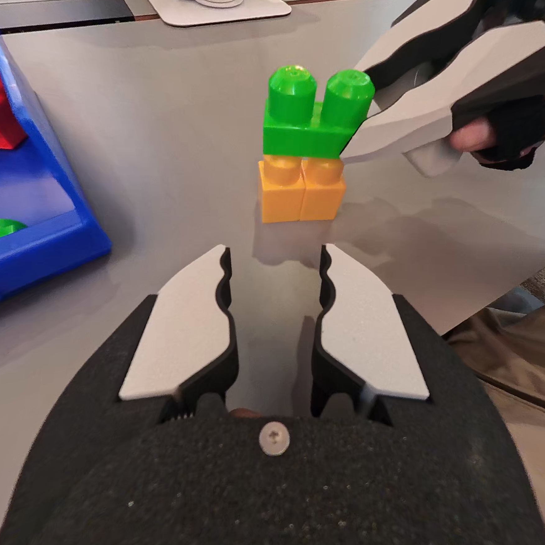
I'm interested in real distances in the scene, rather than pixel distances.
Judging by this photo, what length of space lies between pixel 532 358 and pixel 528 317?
2.06 inches

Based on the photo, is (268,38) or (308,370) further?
(268,38)

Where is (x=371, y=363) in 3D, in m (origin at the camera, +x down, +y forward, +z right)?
(0.024, 0.068, 0.027)

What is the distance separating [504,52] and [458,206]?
0.15m

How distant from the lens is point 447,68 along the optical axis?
113mm

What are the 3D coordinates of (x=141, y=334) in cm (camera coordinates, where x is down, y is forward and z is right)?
(1.9, 7.7, -3.9)

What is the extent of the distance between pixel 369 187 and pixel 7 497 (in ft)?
1.02

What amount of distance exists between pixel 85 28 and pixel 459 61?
0.51m

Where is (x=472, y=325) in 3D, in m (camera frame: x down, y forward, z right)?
(0.055, 0.256, 0.209)

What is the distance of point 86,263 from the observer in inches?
7.33

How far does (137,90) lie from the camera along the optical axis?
293 millimetres

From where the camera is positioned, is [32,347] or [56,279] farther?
[56,279]

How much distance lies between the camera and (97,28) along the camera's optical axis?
36.3 cm

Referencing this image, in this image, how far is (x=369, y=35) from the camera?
1.332 feet

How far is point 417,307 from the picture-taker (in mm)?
181

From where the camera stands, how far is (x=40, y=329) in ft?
0.54

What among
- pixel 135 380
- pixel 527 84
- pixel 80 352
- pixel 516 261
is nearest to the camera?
pixel 135 380

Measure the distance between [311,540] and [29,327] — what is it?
0.20 metres

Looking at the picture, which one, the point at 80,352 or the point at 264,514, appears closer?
the point at 264,514

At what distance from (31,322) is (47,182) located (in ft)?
0.42

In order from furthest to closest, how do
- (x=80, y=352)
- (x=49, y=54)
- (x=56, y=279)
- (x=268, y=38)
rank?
(x=268, y=38) → (x=49, y=54) → (x=56, y=279) → (x=80, y=352)

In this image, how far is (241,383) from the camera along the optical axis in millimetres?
154

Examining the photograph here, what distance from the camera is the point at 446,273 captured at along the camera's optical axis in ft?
0.64
